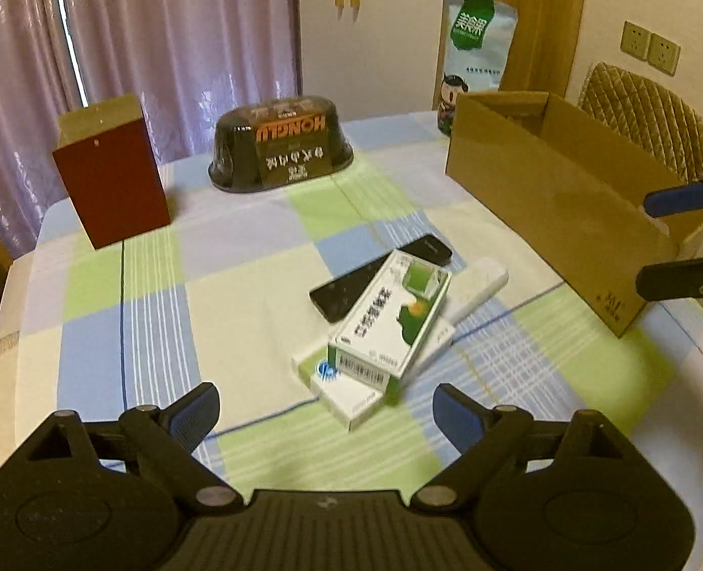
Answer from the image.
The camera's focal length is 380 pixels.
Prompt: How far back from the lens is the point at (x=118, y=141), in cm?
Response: 31.7 centimetres

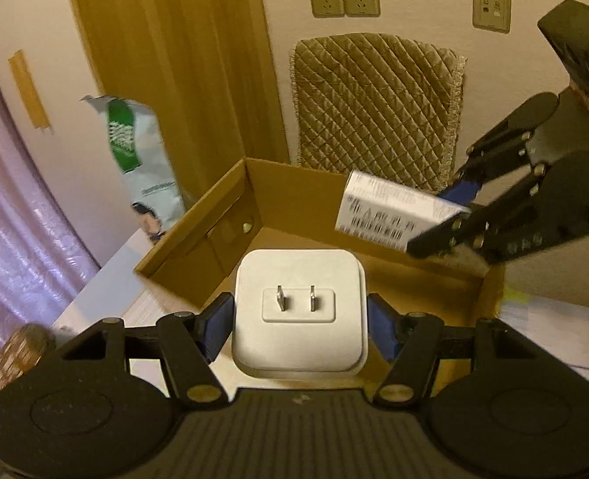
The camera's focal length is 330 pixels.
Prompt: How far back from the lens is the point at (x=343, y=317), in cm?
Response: 13.5 centimetres

